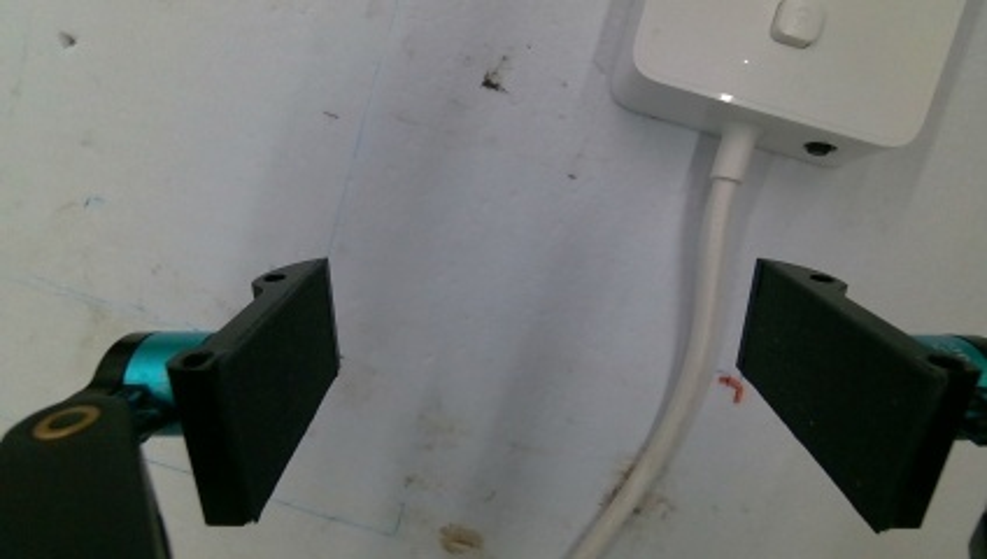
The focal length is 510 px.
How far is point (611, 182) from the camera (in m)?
0.176
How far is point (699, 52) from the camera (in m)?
0.145
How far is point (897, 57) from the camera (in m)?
0.142
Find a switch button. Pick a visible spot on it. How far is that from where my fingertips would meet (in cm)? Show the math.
Where the fingertips would meet: at (536, 313), depth ~ 11.4 cm
Switch button: at (801, 22), depth ~ 14.2 cm
Ahead = object depth - fingertip depth = 14.2 - 11.4 = 2.8 cm
Right of the fingertips ~ 7.8 cm
Down from the fingertips ~ -8.0 cm
Total distance = sqrt(ahead**2 + right**2 + down**2) = sqrt(2.8**2 + 7.8**2 + (-8.0)**2) = 11.5 cm
